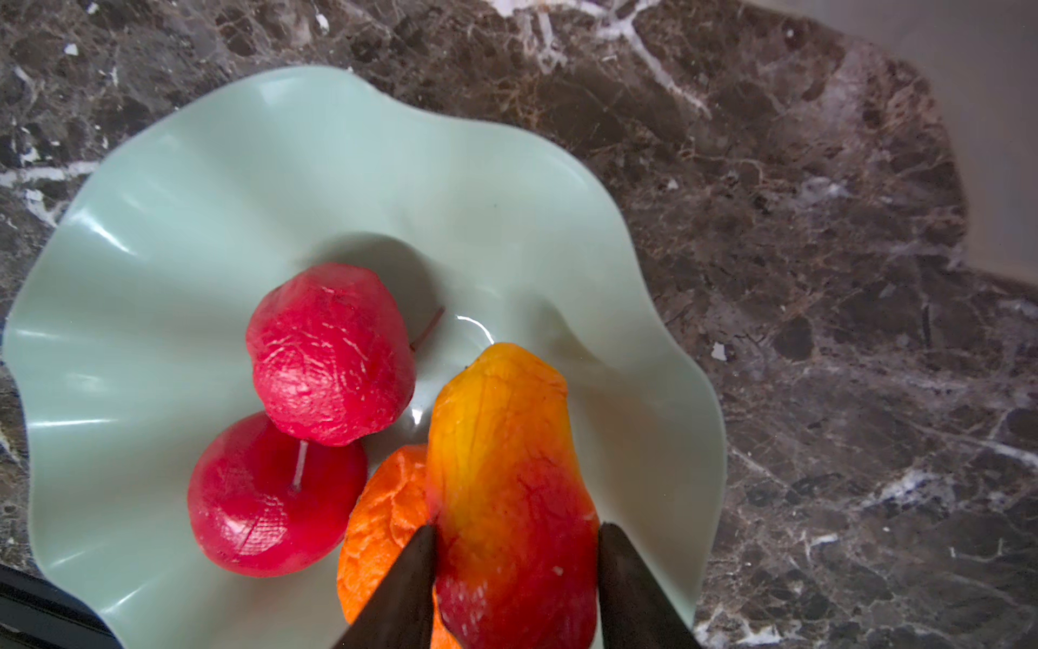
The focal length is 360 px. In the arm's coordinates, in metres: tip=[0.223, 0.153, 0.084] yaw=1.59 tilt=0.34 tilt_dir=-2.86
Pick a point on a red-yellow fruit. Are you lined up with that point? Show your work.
Red-yellow fruit: at (499, 438)
Going straight down, the gripper lands at: (516, 539)
Gap right in the image ~ -0.003 m
Gap up in the image ~ 0.028 m
Image right, in the arm's axes = (cos(yaw), sin(yaw)) = (cos(1.59), sin(1.59)) = (-0.019, 1.000)
Image up, in the arm's axes = (-sin(yaw), cos(yaw)) = (-1.000, -0.019)
Move = gap right * image right + gap up * image up = -0.003 * (-0.019, 1.000) + 0.028 * (-1.000, -0.019) = (-0.028, -0.004) m
New position = tip + move = (0.223, 0.153) + (-0.028, -0.004) = (0.195, 0.149) m
Length of the move = sqrt((-0.028)**2 + (-0.004)**2) = 0.028 m
Lined up (within 0.02 m)? 0.028 >= 0.02, so no
